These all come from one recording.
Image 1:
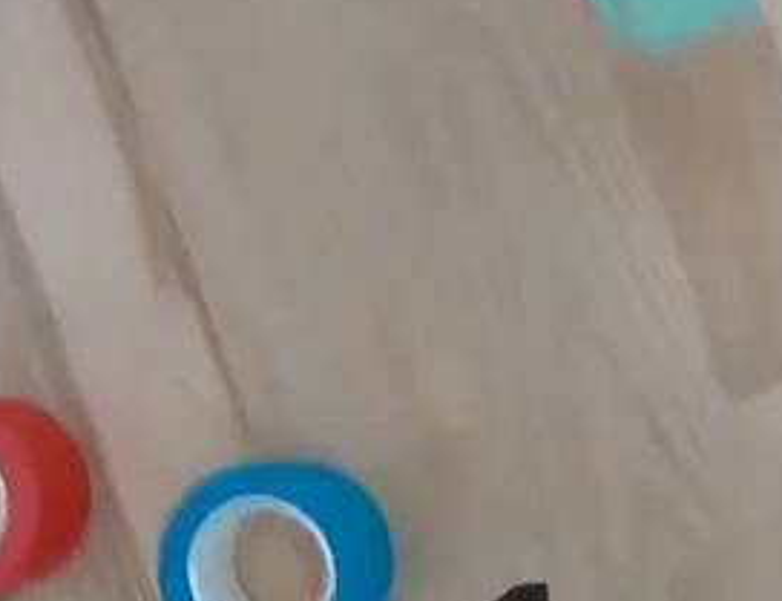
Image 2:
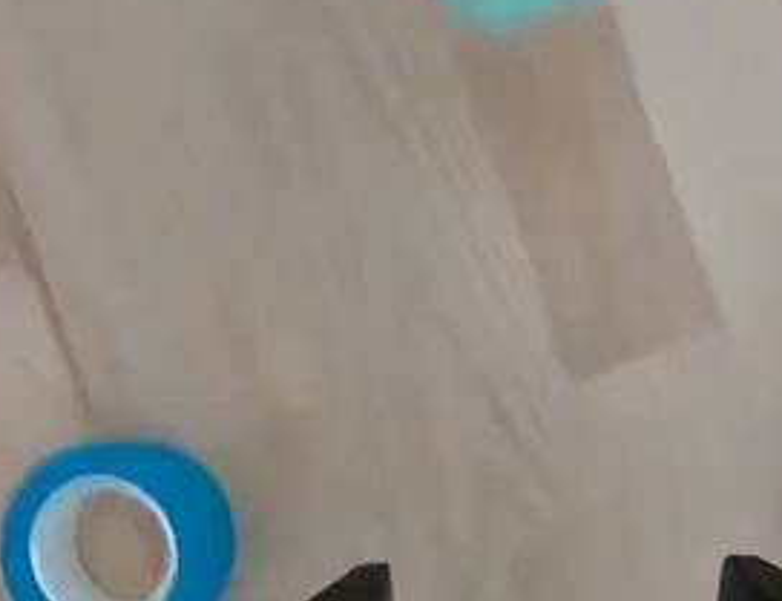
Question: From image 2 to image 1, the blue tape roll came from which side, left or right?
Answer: Left

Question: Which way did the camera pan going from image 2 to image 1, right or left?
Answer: Left

